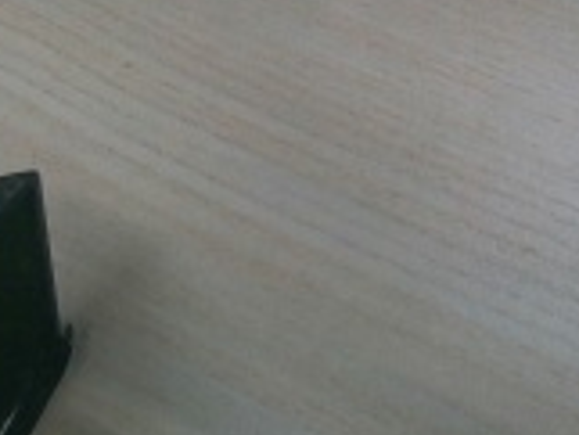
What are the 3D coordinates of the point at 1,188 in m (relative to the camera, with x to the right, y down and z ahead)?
(-0.028, -0.003, 0.079)

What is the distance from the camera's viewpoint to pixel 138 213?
0.108 metres

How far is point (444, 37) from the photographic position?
0.114m

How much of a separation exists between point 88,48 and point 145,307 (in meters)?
0.042

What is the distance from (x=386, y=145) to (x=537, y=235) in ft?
0.079

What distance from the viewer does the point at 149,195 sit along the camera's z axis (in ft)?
0.357

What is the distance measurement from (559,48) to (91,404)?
0.081 meters

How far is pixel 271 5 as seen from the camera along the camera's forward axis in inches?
4.69

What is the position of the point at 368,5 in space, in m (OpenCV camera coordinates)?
(0.012, -0.033, 0.118)

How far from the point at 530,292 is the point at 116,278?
0.053 metres

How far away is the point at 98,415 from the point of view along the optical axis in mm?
99

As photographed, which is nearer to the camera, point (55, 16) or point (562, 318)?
point (562, 318)

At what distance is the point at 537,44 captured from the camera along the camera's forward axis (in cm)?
11.3

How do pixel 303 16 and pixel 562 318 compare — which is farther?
pixel 303 16

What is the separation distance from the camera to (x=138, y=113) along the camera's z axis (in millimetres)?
114

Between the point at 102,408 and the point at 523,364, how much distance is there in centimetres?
5.1

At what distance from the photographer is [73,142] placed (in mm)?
113

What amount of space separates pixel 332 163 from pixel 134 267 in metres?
0.030

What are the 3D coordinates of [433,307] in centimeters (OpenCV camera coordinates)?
(1.8, 1.1, 9.9)

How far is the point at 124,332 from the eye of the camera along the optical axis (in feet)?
0.335
